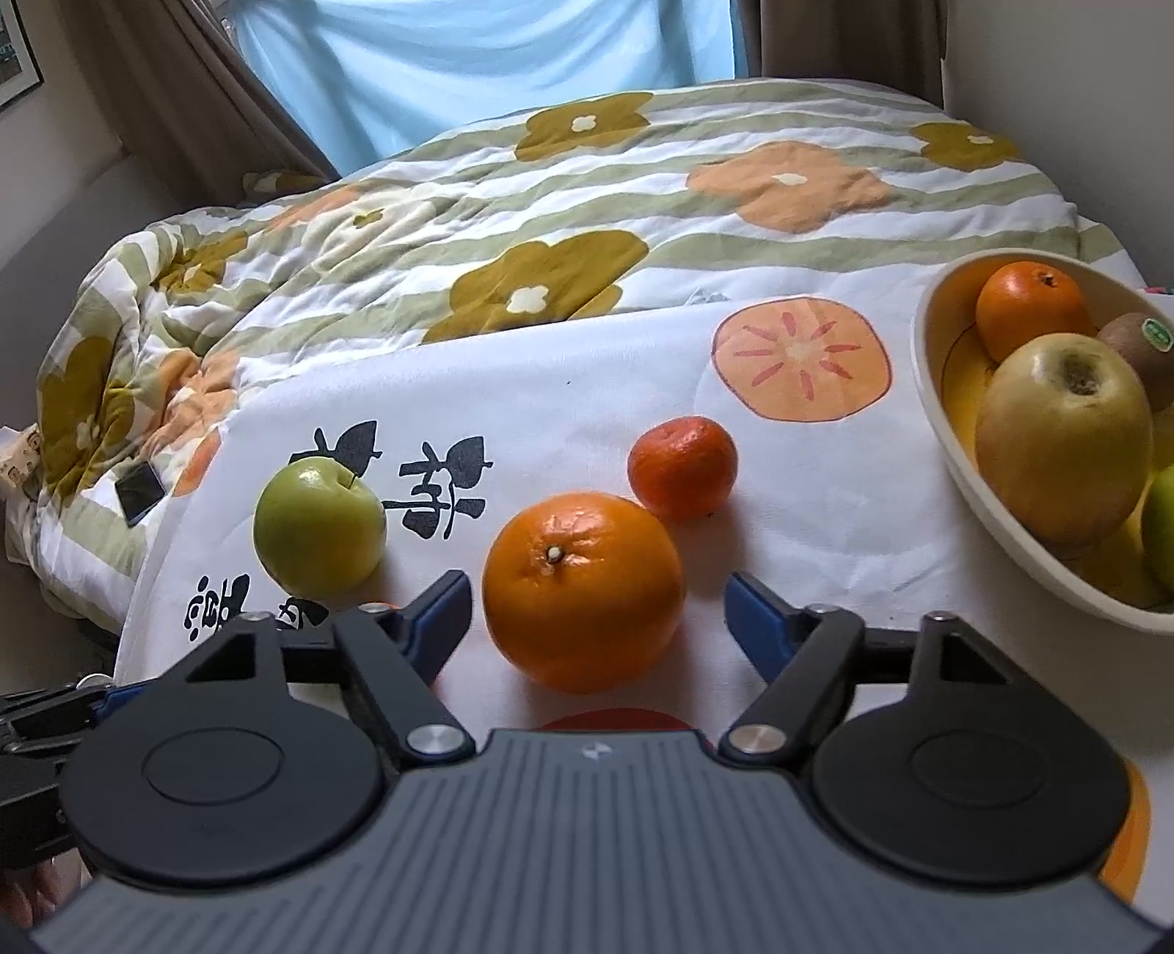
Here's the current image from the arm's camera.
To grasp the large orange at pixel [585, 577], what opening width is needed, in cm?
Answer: around 4.9 centimetres
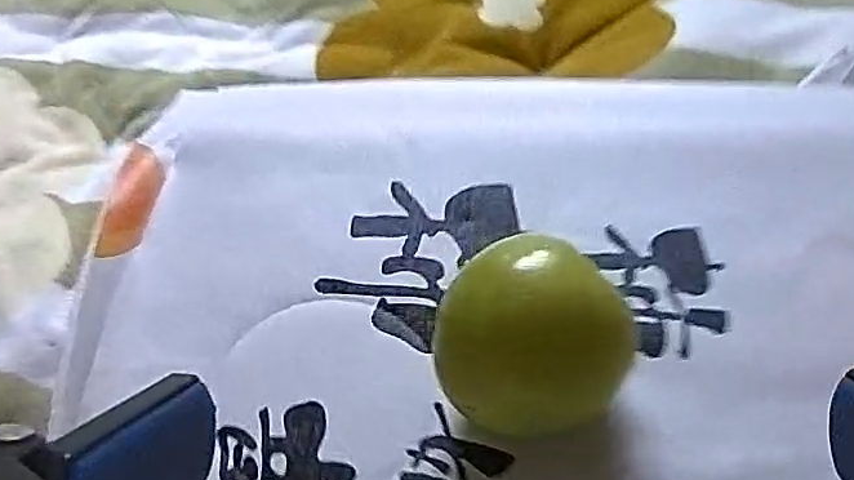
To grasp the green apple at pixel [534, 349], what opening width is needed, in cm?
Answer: around 5.5 centimetres
